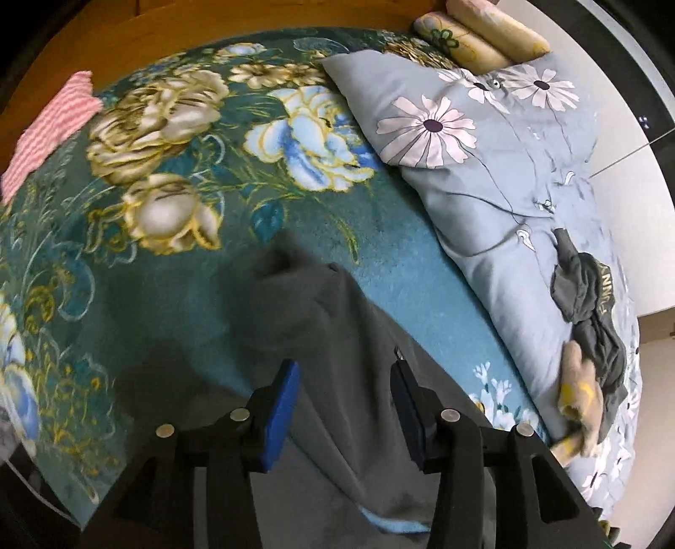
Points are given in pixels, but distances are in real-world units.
How far apart, point to point, are the spot at x=322, y=366 and the spot at x=447, y=167?
=> About 0.25 m.
closer to camera: the spot at x=325, y=345 or the spot at x=489, y=408?
=> The spot at x=325, y=345.
Estimate how far from the lens the spot at x=215, y=96 is.
=> About 0.24 m.
How far does the camera sit from the spot at x=367, y=146?
=> About 0.31 m.
Depth estimate for the spot at x=495, y=418, please.
=> About 0.28 m.
Quick one: the spot at x=322, y=366 nearer the lens than the spot at x=447, y=167?
=> Yes.
